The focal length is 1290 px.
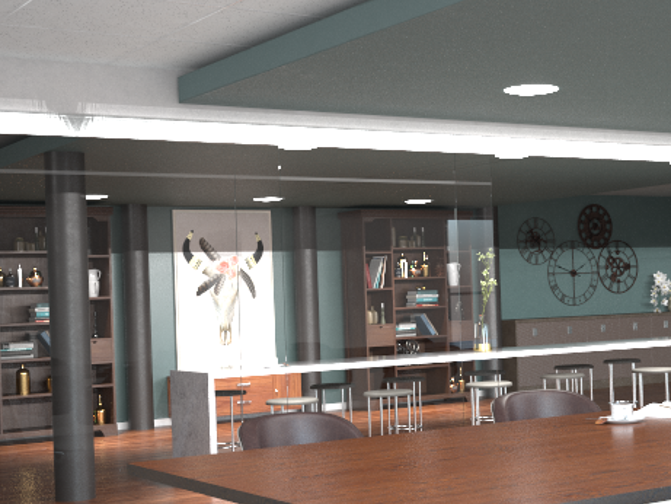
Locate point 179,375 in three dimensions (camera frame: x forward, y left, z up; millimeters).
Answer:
(6084, 710, -569)

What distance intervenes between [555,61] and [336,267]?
1859mm

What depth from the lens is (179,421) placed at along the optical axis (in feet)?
19.9

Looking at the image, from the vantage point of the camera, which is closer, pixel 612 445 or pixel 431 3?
pixel 612 445

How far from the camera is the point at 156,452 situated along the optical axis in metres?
6.01

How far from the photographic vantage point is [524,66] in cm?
518

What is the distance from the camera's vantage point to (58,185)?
5864 millimetres

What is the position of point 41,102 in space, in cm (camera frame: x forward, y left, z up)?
(575, 125, 64)

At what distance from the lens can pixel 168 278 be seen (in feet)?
19.9

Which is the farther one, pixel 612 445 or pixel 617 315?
pixel 617 315

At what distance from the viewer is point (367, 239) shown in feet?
21.7

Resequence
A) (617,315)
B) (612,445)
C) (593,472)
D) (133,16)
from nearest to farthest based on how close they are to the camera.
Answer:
(593,472) < (612,445) < (133,16) < (617,315)

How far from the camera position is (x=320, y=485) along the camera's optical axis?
2.90m

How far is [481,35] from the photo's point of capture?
455 cm

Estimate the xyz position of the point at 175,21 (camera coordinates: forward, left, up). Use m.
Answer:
(5.02, 0.60, 0.87)

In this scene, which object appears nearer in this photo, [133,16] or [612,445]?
[612,445]

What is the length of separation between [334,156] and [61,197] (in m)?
1.38

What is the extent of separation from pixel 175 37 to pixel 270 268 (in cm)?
142

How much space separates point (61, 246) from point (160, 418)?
0.90 meters

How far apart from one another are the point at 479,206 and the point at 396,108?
0.93 meters

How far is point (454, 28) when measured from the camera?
14.5 ft

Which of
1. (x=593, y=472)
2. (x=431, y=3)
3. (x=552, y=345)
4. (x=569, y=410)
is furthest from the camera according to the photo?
(x=552, y=345)

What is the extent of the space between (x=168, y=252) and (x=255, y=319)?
535 mm
